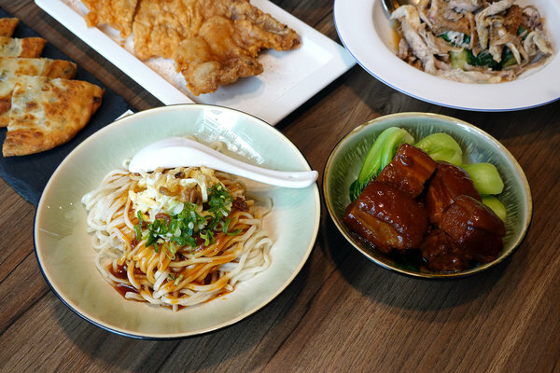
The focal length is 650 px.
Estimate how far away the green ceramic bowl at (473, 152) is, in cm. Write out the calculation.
Endpoints: (322, 191), (531, 191)
Physical size ≈ 16.7 cm
Size in pixels = 531 - 322 = 209 px
Distance = focal length * physical size / size in pixels = 650 * 16.7 / 209 = 51.9 cm
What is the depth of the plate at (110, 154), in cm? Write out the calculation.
Endpoints: (34, 220), (320, 220)
Physical size ≈ 22.3 cm
Size in pixels = 320 - 34 = 286 px
Distance = focal length * physical size / size in pixels = 650 * 22.3 / 286 = 50.7 cm
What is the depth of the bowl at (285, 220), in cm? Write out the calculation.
Endpoints: (34, 220), (321, 220)
Physical size ≈ 22.3 cm
Size in pixels = 321 - 34 = 287 px
Distance = focal length * physical size / size in pixels = 650 * 22.3 / 287 = 50.5 cm
